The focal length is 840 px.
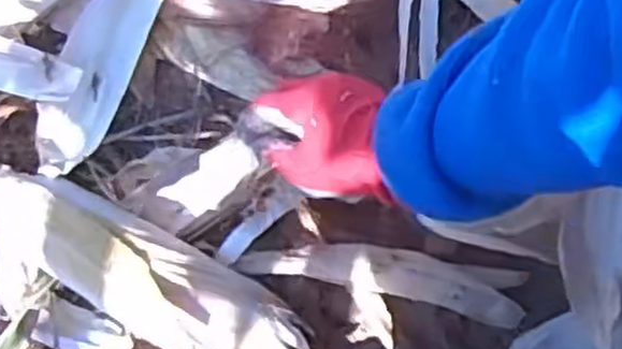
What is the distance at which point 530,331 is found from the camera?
0.66m

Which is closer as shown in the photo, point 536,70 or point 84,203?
point 536,70

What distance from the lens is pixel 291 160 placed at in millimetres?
537

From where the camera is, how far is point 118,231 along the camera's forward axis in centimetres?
60.8

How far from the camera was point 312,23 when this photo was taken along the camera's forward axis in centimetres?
68.9

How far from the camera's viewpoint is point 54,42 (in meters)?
0.72

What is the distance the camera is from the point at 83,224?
0.60 m

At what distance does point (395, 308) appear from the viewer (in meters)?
0.65

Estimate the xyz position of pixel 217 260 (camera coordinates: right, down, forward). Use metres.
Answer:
(-0.071, 0.065, 0.631)

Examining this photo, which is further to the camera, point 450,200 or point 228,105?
point 228,105

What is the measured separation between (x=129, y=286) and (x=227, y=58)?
0.647ft

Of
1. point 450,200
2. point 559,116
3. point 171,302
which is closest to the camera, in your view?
point 559,116

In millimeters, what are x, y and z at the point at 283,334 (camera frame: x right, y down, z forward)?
(-20, 111, 584)

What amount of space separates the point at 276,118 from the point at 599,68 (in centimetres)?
23.1

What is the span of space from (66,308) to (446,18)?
38.6 centimetres

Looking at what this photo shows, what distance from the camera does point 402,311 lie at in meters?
0.65

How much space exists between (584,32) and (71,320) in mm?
450

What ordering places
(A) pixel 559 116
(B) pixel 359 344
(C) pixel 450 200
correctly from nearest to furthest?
(A) pixel 559 116 → (C) pixel 450 200 → (B) pixel 359 344

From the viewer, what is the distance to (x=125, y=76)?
2.187 ft

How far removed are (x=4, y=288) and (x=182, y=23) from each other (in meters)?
0.26

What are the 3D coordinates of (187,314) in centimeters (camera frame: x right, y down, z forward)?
(-8.7, 9.9, 58.8)

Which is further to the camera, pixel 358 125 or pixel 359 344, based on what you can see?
pixel 359 344

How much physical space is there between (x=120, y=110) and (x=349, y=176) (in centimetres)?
23.8
